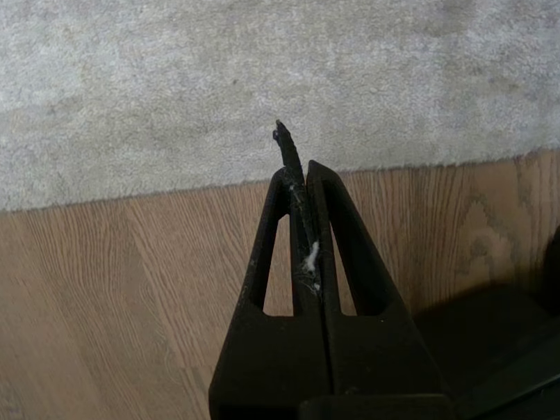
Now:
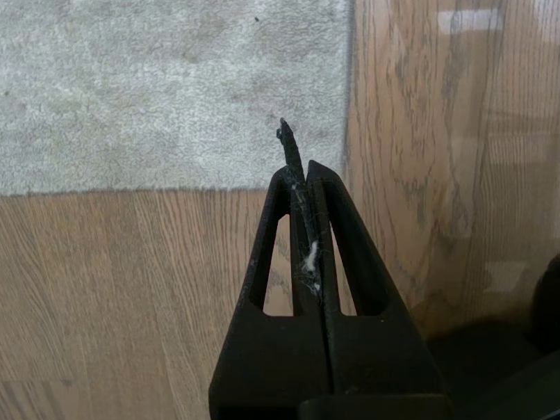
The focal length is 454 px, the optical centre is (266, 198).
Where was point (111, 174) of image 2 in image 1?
[333, 156]
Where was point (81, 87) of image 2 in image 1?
[313, 70]
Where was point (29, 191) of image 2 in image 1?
[245, 180]
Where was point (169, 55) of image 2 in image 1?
[410, 31]
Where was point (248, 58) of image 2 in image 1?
[497, 28]
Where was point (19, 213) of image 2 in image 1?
[228, 203]
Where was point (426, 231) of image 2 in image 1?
out of view
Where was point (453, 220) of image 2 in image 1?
out of view
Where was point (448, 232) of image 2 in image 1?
out of view
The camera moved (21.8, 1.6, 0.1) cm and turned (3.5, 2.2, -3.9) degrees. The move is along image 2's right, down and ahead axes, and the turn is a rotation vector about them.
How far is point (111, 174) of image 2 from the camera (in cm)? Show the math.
Match in image 1: (333, 156)
Lens distortion: small
With the camera's turn undone = (333, 156) rotated by (-3.5, -2.2, 3.9) degrees = (317, 188)
Disparity in x = 317 − 111 = 206 px
Pixels from centre = 317 − 266 = 51 px
Depth = (focal length × move right − pixels from centre × move ahead) / disparity = (454 × 21.8 − 51 × 0.1) / 206 = (9897.2 − 5.1) / 206 = 9892.1 / 206 = 48.0 cm
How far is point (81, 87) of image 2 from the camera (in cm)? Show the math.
Match in image 1: (313, 70)
Lens distortion: small
With the camera's turn undone = (313, 70) rotated by (-3.5, -2.2, 3.9) degrees = (302, 103)
Disparity in x = 302 − 81 = 221 px
Pixels from centre = 302 − 266 = 36 px
Depth = (focal length × move right − pixels from centre × move ahead) / disparity = (454 × 21.8 − 36 × 0.1) / 221 = (9897.2 − 3.6) / 221 = 9893.6 / 221 = 44.8 cm
